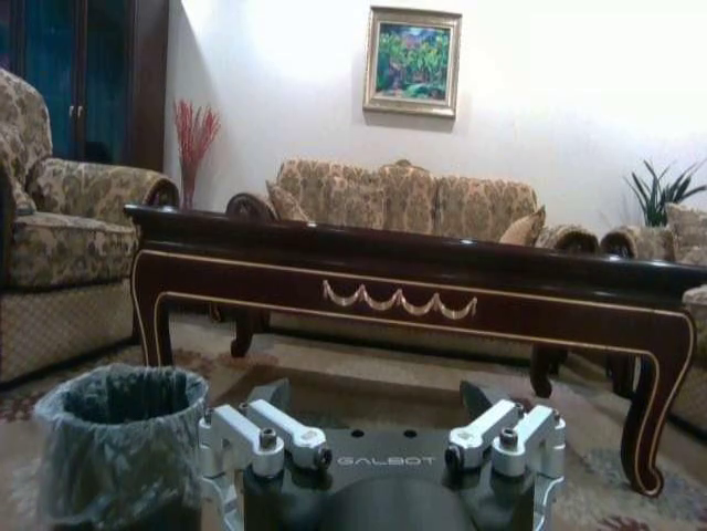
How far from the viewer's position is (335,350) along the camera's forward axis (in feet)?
6.833

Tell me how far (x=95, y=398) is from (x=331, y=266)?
619 mm

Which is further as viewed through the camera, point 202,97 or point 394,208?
point 202,97

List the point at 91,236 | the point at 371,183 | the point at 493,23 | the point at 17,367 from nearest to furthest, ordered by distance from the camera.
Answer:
1. the point at 17,367
2. the point at 91,236
3. the point at 371,183
4. the point at 493,23

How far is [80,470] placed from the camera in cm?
47.7

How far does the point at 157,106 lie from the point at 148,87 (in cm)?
14.2

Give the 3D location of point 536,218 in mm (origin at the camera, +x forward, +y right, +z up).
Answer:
(2300, 1153, 255)

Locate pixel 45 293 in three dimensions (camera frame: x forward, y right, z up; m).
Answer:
(1.248, -1.098, -0.060)

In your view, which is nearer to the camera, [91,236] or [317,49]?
[91,236]

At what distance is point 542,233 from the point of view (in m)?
2.256

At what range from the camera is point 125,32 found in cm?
279.6

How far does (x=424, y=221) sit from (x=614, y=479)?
186.4 cm

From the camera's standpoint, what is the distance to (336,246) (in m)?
1.053

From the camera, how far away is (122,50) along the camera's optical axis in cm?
285.0

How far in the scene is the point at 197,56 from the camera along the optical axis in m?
3.174

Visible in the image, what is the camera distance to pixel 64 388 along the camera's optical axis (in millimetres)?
552

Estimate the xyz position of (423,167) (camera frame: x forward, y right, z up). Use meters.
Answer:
(3.054, 0.564, 0.663)

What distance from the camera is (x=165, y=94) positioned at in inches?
124.74

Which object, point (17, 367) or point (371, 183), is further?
point (371, 183)

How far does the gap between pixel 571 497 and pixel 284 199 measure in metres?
1.967

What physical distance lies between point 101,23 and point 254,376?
2760mm

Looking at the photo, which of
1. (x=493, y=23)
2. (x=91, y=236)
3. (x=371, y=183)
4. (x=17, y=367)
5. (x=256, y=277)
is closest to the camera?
(x=256, y=277)

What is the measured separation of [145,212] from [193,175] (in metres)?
2.179
